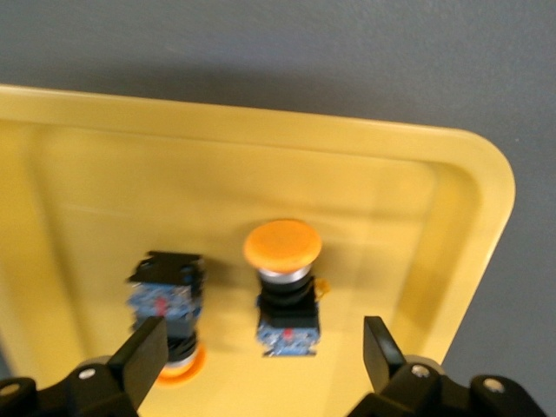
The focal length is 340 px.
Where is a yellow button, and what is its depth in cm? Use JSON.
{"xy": [281, 247], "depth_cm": 17.2}
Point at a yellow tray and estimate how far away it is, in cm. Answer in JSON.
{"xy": [110, 178], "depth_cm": 18.2}
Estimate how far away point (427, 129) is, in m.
0.140
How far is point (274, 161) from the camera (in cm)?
17.5
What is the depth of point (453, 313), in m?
0.182
